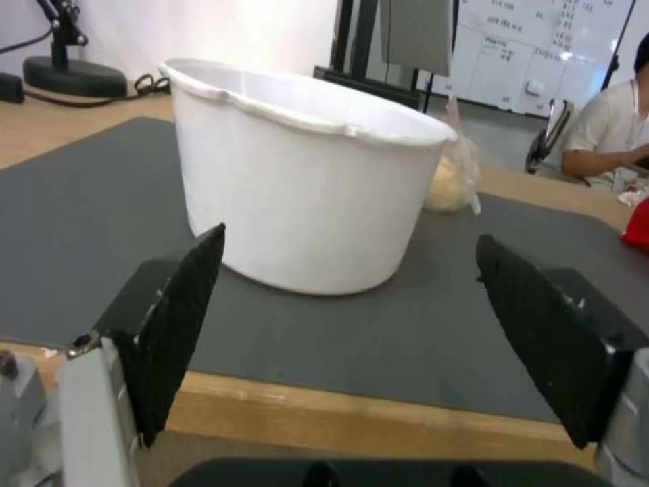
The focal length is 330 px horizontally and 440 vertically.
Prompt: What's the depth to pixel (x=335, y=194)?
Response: around 17.9 cm

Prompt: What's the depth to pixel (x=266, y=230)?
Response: around 19.1 cm

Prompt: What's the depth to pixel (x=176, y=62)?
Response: around 25.0 cm

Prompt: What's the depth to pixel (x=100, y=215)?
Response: around 23.8 cm

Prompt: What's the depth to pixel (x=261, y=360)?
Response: around 16.9 cm

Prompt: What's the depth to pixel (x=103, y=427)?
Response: around 5.8 cm

